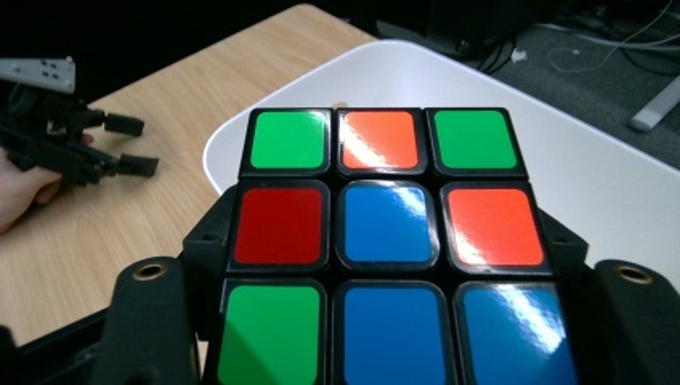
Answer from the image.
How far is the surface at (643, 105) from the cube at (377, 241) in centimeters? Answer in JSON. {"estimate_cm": 172.0}
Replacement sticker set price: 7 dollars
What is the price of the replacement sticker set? 7 dollars
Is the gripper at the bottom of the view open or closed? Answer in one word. Closed
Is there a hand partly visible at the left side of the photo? Yes, it is.
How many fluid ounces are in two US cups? 16 fluid ounces
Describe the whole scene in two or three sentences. A puzzle cube with coloured squares is held up close to the camera between two black gripper fingers. Behind it are a white tray or bin and a wooden table, with a hand and another black gripper-like device at the left. The background is dark, with grey carpet and some cables at the upper right.
